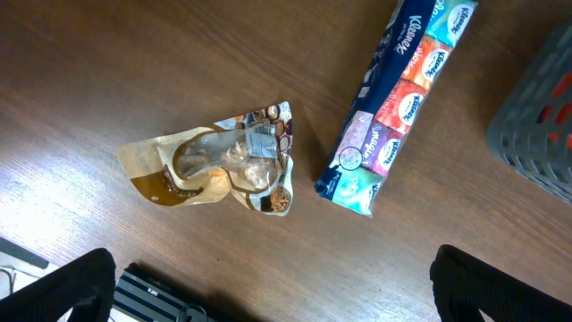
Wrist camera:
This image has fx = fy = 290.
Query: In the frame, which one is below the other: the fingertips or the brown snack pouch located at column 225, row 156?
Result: the fingertips
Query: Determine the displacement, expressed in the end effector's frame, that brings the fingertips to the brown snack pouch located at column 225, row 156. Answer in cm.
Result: left by 7.5 cm, down by 7.9 cm, forward by 25.2 cm
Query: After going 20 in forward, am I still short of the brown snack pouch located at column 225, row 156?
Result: no
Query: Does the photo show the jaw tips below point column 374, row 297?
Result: no
